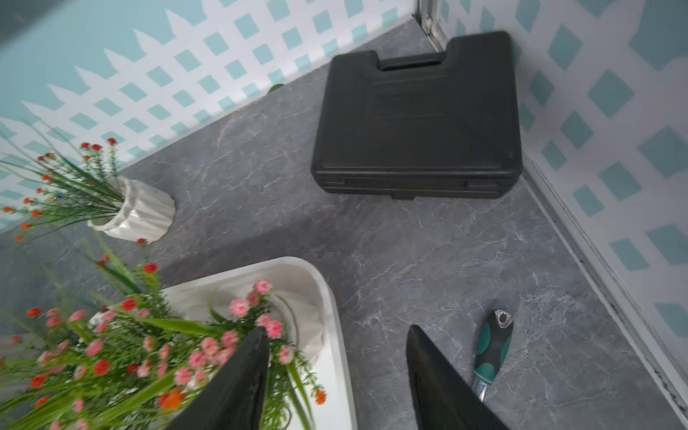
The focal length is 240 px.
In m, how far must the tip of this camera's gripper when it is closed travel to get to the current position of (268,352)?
0.029

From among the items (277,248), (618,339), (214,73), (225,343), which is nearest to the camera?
(225,343)

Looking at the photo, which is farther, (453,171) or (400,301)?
(400,301)

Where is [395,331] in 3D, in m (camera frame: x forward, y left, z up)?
(0.274, -0.065, -0.131)

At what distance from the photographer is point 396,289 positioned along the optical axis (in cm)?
28.8

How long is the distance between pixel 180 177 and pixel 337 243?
0.342 meters

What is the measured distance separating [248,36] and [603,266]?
588 mm

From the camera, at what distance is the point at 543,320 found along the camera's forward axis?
0.240 meters

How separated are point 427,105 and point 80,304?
2.109 ft

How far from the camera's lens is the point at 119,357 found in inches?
7.08

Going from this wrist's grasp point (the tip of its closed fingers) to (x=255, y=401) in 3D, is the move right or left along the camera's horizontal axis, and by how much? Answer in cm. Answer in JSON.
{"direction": "left", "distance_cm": 3.0}

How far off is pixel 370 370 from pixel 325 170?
0.220 metres

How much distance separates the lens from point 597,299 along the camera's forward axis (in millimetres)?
233

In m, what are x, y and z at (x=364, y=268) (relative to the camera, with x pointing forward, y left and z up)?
(0.307, -0.033, -0.071)

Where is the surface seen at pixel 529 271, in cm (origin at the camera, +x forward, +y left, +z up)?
(25.6, -20.4, -6.3)

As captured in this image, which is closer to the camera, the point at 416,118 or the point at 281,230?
the point at 416,118

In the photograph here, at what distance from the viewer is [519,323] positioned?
0.802ft

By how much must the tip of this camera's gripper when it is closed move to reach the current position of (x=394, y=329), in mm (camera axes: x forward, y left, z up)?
(180, -63, -79)

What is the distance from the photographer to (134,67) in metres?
0.408

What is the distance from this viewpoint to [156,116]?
1.608 ft

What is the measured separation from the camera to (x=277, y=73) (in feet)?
1.590

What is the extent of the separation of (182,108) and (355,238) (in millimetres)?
443

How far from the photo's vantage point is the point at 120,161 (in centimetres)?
55.2

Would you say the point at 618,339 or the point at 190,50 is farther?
the point at 190,50

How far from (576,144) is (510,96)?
8.5cm

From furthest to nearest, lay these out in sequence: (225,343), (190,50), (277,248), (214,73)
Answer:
(214,73) > (190,50) > (277,248) > (225,343)

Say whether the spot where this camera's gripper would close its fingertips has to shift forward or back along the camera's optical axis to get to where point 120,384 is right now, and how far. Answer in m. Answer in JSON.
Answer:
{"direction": "forward", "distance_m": 0.092}
